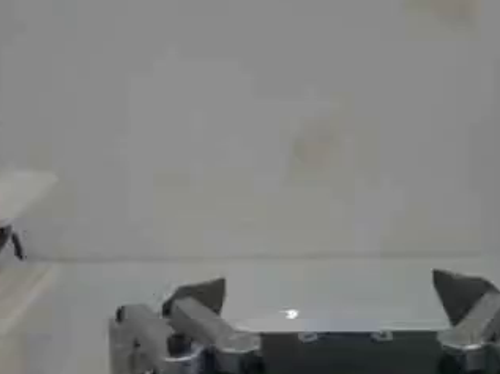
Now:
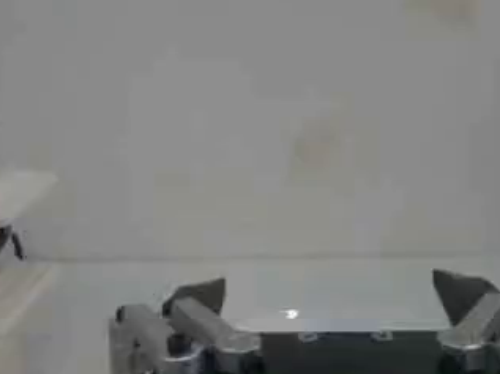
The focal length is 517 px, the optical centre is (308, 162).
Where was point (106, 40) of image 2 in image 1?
[107, 110]
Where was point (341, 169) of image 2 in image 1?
[329, 203]
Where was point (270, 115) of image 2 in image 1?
[259, 161]
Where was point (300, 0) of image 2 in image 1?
[273, 56]
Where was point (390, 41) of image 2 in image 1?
[359, 83]
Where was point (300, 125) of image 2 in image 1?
[287, 167]
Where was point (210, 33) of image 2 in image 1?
[197, 95]
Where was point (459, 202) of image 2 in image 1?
[444, 221]
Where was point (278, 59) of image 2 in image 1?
[260, 110]
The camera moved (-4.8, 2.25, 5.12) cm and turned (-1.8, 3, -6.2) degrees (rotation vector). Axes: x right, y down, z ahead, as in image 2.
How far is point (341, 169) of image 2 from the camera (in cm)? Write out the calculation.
In image 1: (329, 203)
Lens distortion: small
Without the rotation = (329, 203) rotated by (1.8, -3, 6.2) degrees = (298, 187)
Parallax in x = 298 - 341 = -43 px
Pixels from centre = 298 - 308 = -10 px
Depth = (focal length * move right - pixels from centre * move ahead) / parallax = (517 * (-4.8) - (-10) * 5.12) / (-43) = (-2481.6 - (-51.2)) / (-43) = -2430.4 / (-43) = 56.5 cm
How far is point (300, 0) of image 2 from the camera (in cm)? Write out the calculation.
In image 1: (273, 56)
Lens distortion: small
Without the rotation = (273, 56) rotated by (1.8, -3, 6.2) degrees = (258, 34)
Parallax in x = 258 - 300 = -42 px
Pixels from centre = 258 - 308 = -50 px
Depth = (focal length * move right - pixels from centre * move ahead) / parallax = (517 * (-4.8) - (-50) * 5.12) / (-42) = (-2481.6 - (-256)) / (-42) = -2225.6 / (-42) = 53.0 cm
